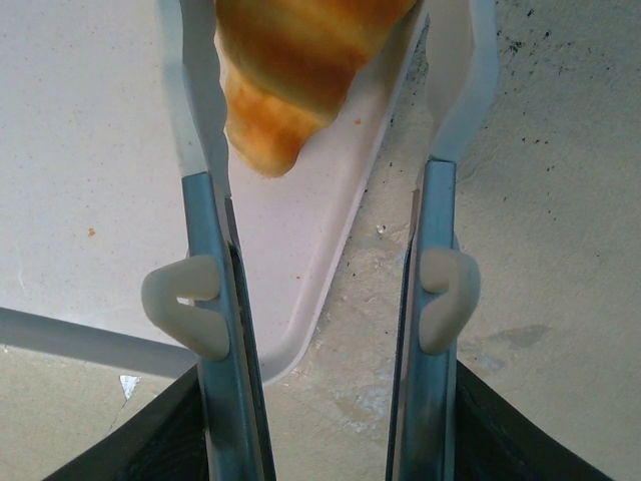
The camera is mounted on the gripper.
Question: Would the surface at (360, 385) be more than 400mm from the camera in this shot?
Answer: nope

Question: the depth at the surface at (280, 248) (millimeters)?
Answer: 175mm

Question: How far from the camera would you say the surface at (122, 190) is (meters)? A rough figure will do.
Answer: 0.16m

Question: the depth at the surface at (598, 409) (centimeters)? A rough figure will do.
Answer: 23cm

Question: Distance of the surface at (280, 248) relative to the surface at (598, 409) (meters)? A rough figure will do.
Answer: 0.21m

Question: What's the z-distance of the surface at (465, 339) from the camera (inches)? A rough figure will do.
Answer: 8in

